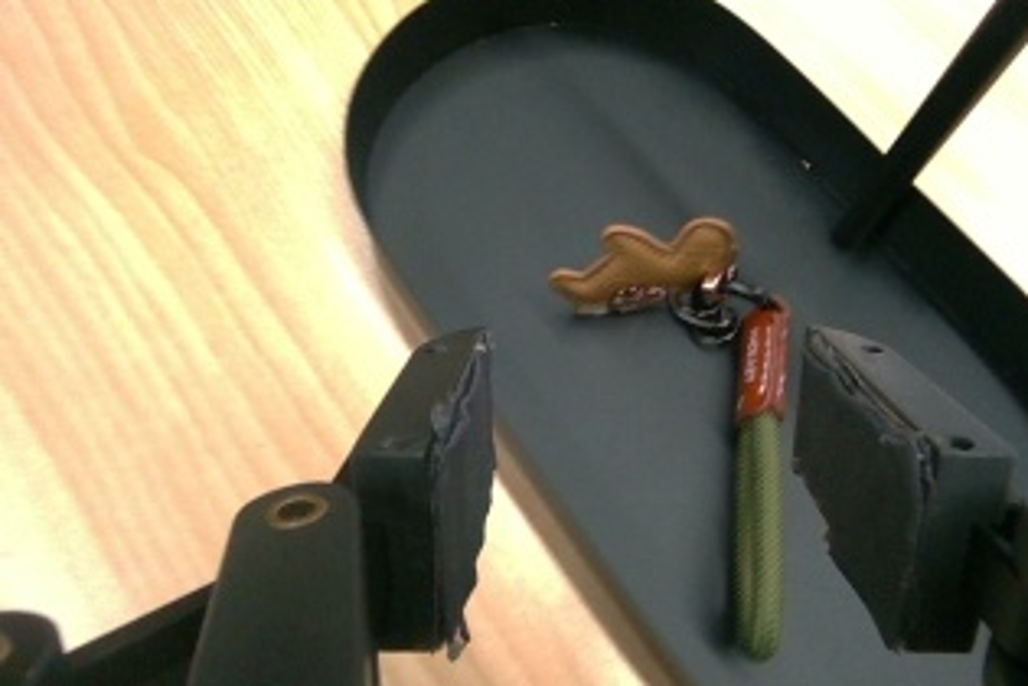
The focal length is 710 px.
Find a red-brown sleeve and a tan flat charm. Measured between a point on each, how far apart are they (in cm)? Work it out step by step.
Red-brown sleeve: at (758, 357), depth: about 21.5 cm
Tan flat charm: at (647, 259), depth: about 21.2 cm
Difference across the image: about 4.5 cm
Depth difference = 21.5 - 21.2 = 0.3 cm
Distance = sqrt(difference across the image^2 + depth difference^2) = sqrt(4.5^2 + 0.3^2) = 4.5 cm
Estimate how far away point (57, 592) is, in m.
0.194
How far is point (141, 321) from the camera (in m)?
0.226
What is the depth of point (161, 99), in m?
0.259
